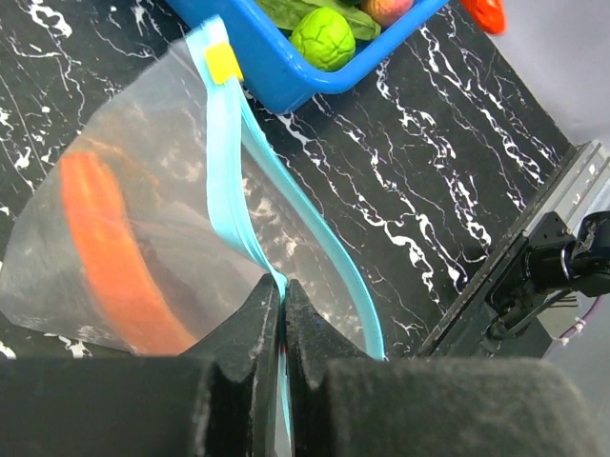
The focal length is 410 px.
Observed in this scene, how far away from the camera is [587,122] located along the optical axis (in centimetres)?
68.9

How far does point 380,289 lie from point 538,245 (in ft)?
0.86

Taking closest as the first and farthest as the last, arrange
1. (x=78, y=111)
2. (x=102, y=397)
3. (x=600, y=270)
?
(x=102, y=397)
(x=78, y=111)
(x=600, y=270)

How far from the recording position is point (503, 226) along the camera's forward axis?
58.2cm

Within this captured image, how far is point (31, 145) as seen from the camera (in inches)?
14.30

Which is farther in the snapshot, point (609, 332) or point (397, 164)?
point (609, 332)

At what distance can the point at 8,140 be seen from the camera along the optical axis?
1.168 ft

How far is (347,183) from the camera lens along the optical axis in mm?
493

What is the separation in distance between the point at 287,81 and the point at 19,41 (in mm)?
259

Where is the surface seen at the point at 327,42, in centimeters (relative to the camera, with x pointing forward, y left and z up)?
(42.1, -2.2, 19.0)

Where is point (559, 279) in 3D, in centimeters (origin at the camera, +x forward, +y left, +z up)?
(50.9, -30.9, -6.2)

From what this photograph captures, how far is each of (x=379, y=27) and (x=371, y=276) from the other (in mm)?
311

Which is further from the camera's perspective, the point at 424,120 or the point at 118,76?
the point at 424,120

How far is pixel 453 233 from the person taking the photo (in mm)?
542

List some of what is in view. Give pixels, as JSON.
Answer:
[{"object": "orange toy", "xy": [111, 258]}]

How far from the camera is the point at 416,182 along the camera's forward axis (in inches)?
21.07

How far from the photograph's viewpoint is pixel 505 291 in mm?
542

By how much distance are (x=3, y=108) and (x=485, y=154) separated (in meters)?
0.58
